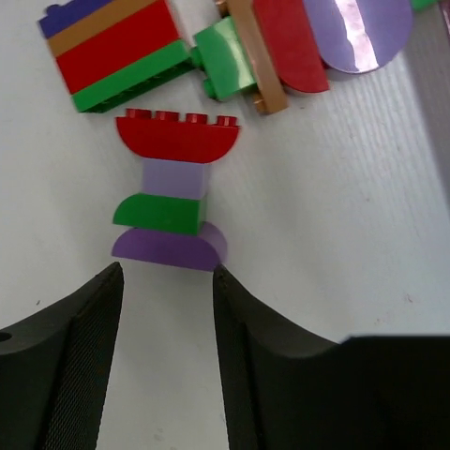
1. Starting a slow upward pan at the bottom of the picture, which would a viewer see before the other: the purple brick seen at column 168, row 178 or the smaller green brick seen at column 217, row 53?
the purple brick
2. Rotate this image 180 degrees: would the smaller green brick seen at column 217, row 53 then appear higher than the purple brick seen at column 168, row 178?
no
